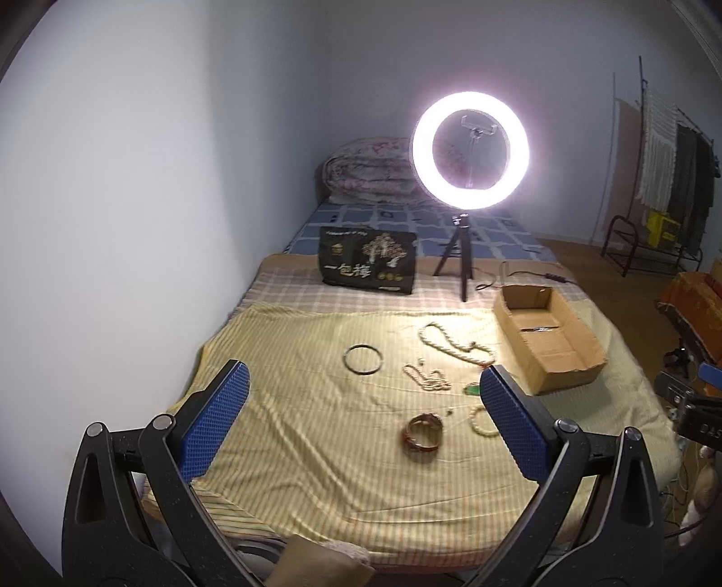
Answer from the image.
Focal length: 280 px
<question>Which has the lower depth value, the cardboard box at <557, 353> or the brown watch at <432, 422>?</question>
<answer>the brown watch</answer>
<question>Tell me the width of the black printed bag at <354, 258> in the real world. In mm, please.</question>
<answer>approx. 143 mm</answer>
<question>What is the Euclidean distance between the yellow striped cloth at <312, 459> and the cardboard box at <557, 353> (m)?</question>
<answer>approx. 0.501 m</answer>
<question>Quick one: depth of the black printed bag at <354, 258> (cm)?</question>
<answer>approx. 66.1 cm</answer>
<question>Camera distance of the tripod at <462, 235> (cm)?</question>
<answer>approx. 62.0 cm</answer>
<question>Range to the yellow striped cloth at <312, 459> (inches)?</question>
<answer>approx. 12.9 in</answer>
